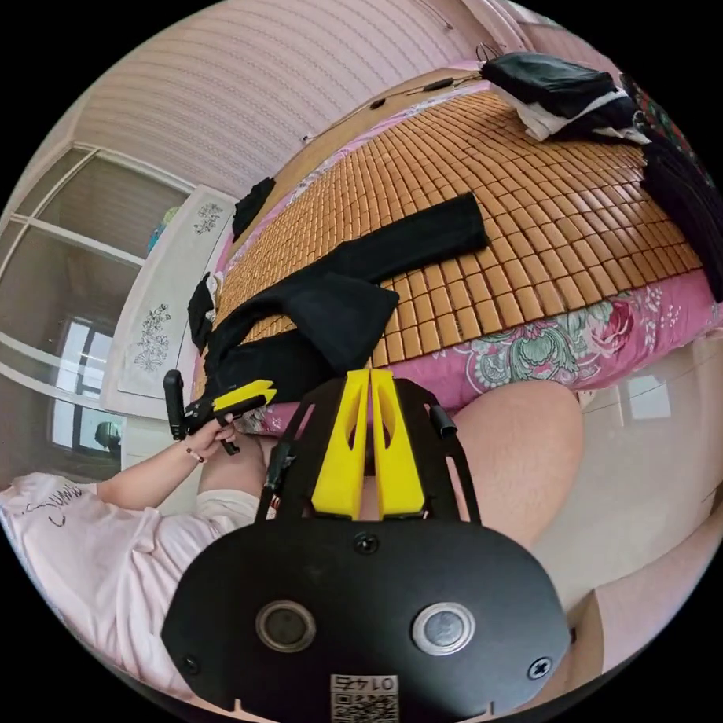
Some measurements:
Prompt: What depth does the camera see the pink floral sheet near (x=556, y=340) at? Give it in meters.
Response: That's 0.176 meters.

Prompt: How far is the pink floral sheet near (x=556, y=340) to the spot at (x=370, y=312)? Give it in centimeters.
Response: Looks like 24.2 centimeters.

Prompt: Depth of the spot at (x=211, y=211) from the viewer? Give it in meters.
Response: Close to 1.324 meters.

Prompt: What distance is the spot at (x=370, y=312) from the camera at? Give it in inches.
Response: Depth: 12.5 inches.

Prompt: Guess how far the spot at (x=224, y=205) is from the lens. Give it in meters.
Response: It's 1.413 meters away.

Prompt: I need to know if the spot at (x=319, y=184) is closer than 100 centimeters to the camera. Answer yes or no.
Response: Yes.

